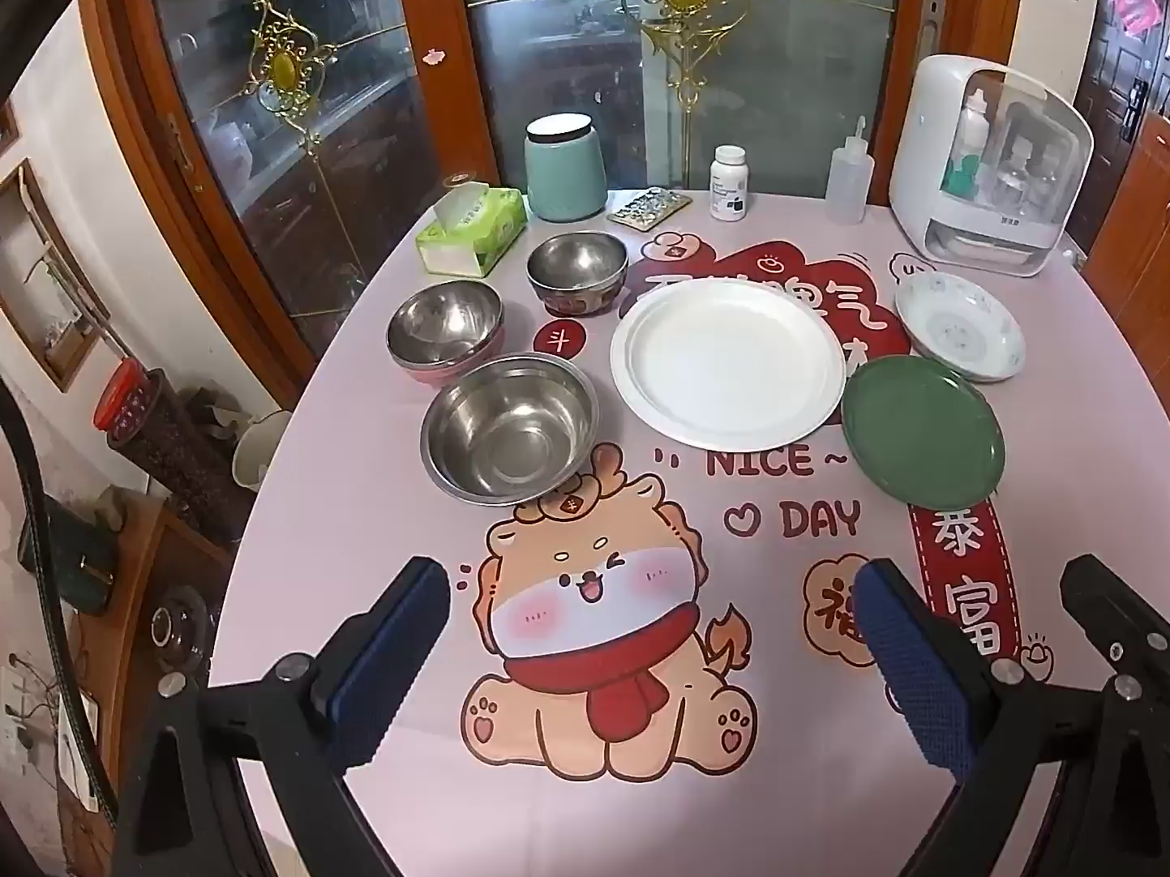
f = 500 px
From the camera's viewpoint, should the squeeze bottle @ (850, 177) be moved left or right to close the sideways gap to the blister pack @ (649, 207)?
Left

Moving the squeeze bottle @ (850, 177) away from the photo's centre by pushing: which side is the pusher on, left or right?
Left

